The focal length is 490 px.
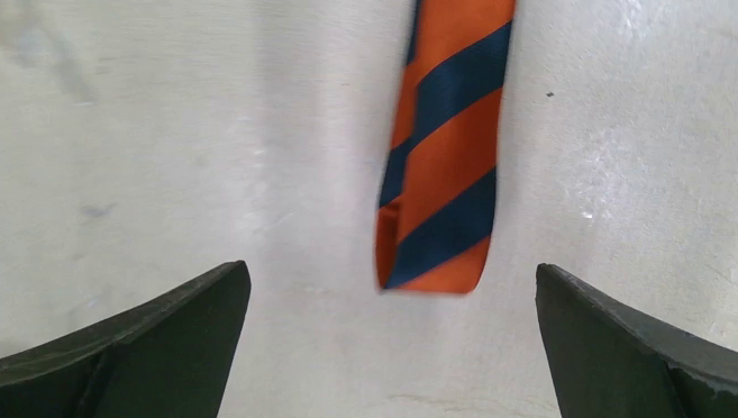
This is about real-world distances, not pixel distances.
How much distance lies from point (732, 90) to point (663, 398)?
17.1 centimetres

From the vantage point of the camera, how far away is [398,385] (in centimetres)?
26.3

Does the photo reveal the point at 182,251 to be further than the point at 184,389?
Yes

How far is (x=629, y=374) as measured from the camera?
0.082 m

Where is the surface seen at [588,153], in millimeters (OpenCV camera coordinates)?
(95, -24, 201)

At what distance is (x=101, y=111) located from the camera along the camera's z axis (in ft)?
0.732

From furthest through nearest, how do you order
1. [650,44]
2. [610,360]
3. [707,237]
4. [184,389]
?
[707,237] → [650,44] → [184,389] → [610,360]

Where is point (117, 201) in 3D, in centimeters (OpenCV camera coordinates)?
(-11.8, -0.4, 24.0)

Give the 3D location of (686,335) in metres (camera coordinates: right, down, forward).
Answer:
(0.060, 0.024, 0.087)

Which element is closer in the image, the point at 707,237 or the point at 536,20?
the point at 536,20

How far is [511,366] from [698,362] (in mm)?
188

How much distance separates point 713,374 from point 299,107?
0.585 feet

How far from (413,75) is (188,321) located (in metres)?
0.122

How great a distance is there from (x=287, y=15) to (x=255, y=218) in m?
0.093

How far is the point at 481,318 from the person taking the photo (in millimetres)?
240

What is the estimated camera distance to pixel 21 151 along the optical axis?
236 millimetres

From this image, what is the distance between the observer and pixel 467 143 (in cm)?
17.4

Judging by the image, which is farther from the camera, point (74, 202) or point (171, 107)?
point (74, 202)

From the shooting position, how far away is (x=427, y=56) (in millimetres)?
179

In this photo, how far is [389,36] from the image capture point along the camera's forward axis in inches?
7.63

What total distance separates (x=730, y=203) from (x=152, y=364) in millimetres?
229

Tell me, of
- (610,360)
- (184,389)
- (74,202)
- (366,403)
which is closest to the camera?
(610,360)

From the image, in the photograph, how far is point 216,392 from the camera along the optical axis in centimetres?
13.0
